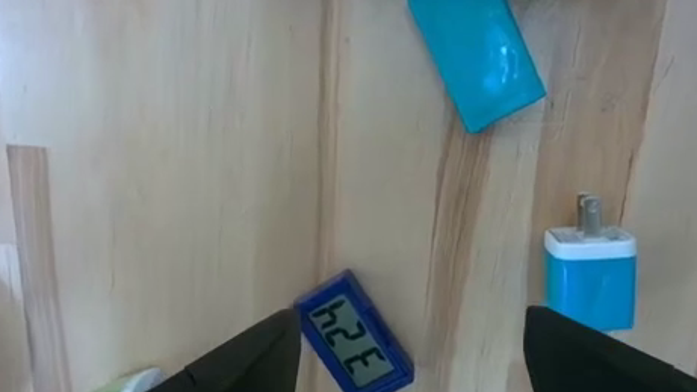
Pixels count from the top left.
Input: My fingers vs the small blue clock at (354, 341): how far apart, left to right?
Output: Around 1.8 cm left.
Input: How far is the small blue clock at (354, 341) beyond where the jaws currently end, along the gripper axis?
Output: 10.8 cm or so.
